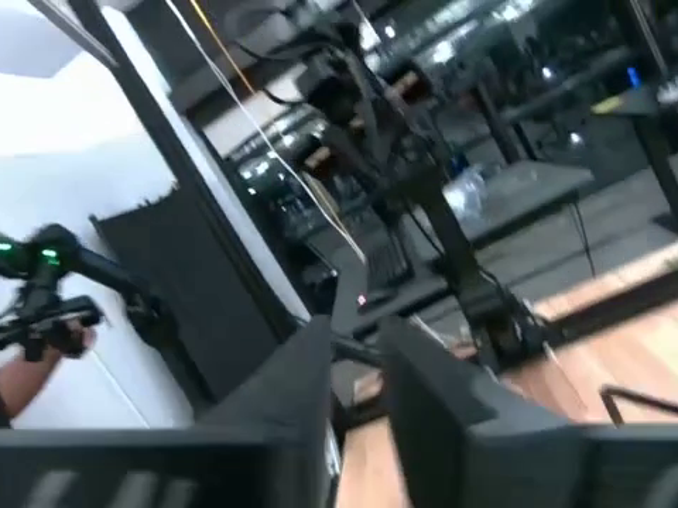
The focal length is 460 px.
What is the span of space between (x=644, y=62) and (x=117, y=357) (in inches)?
166.25

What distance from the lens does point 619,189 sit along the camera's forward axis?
3.567 m

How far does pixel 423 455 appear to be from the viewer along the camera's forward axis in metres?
0.075

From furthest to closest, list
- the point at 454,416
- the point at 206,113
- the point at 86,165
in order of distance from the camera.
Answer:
the point at 206,113 → the point at 86,165 → the point at 454,416

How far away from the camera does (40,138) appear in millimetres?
3201

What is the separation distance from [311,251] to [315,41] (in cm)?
359.8

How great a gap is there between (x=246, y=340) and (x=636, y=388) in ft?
10.377

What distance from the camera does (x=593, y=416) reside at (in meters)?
0.649

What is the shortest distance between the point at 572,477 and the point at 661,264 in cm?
101.1

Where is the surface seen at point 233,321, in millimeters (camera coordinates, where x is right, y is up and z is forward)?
(-826, -525, 3553)

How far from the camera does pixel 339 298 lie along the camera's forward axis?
1.548 meters

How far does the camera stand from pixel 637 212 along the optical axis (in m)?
3.131

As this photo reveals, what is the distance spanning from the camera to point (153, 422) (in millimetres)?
3133

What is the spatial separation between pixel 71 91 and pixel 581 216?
4.058 metres

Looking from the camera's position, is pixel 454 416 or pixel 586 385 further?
pixel 586 385

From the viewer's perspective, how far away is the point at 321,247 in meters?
4.102

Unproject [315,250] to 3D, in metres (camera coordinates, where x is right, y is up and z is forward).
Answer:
(-0.212, 0.032, 4.106)

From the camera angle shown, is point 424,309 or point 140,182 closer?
point 424,309

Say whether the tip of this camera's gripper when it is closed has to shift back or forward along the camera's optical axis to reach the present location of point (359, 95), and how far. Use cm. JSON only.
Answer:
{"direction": "forward", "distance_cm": 42.6}

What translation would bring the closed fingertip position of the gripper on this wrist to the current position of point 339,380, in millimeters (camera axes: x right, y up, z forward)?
(-4, -285, 994)

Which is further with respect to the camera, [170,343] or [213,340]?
[213,340]

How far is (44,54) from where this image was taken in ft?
10.686

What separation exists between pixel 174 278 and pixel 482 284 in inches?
118.85

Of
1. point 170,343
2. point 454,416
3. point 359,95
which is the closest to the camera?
point 454,416

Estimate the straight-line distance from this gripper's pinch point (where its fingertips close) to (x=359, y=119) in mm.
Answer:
478

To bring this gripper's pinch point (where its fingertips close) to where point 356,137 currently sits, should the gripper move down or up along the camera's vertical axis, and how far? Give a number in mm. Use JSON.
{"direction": "up", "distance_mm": 167}

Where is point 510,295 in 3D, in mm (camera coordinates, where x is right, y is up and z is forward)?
(303, -74, 826)
